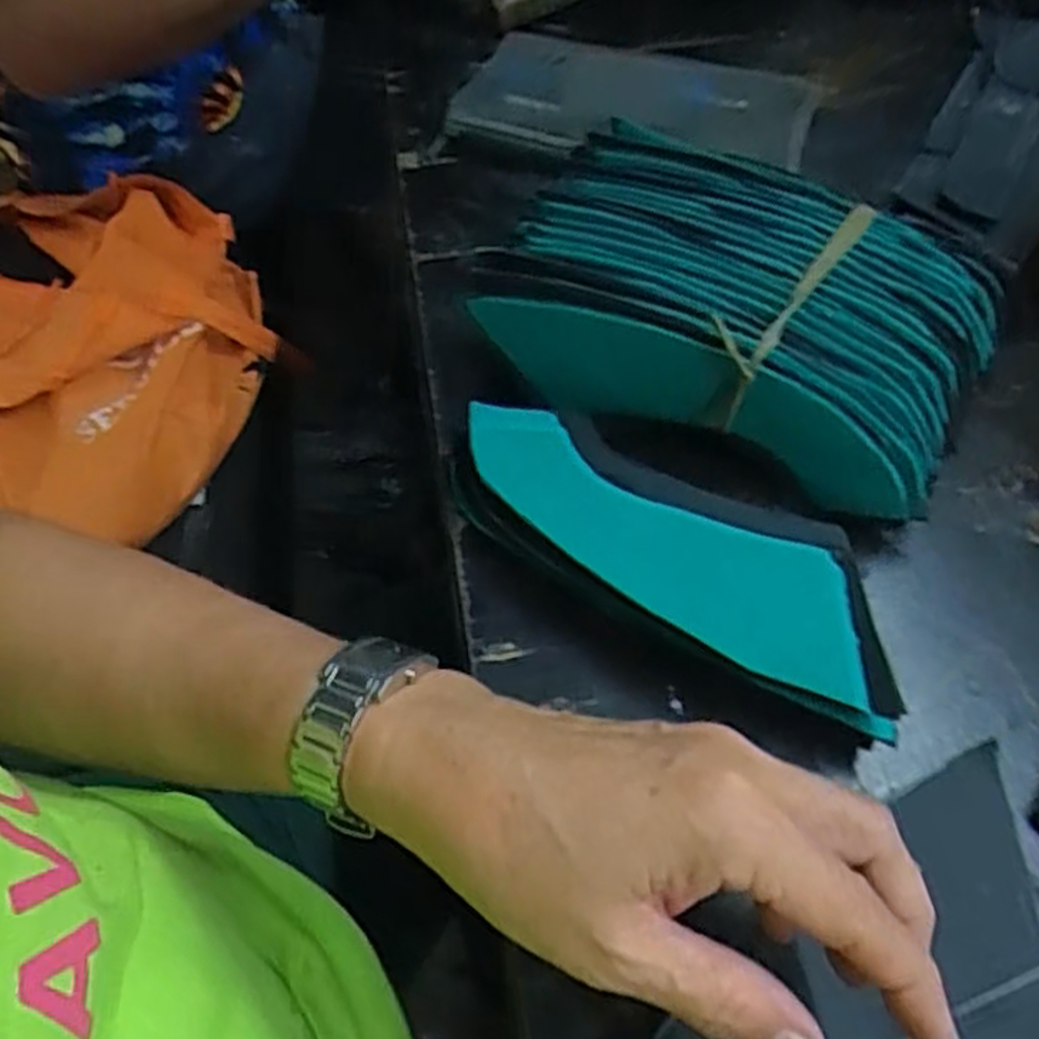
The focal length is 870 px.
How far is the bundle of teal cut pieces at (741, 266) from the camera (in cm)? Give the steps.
Edge pixels: (516, 225), (957, 404)
True span ≈ 21.5 cm
Span in pixels = √((957 - 516)² + (404 - 225)²) = 476 px
Depth = focal length × true span / span in pixels = 870 × 21.5 / 476 = 39.3 cm
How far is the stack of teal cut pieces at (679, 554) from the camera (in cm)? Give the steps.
Edge pixels: (457, 472), (899, 692)
True span ≈ 19.5 cm
Span in pixels = √((899 - 457)² + (692 - 472)²) = 494 px
Depth = focal length × true span / span in pixels = 870 × 19.5 / 494 = 34.3 cm
